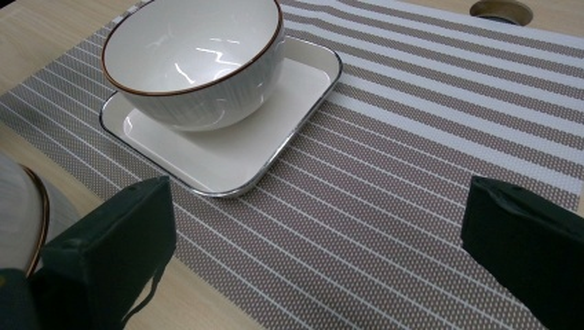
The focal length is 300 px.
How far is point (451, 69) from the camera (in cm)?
23.5
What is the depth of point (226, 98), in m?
0.17
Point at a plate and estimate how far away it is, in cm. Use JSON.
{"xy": [219, 160], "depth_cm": 21.2}
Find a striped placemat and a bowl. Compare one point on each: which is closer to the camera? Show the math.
Striped placemat: at (329, 250), depth ≈ 17.0 cm
Bowl: at (188, 30), depth ≈ 22.8 cm
Depths: 17.0 < 22.8
Closer to the camera: striped placemat
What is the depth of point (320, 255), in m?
0.17
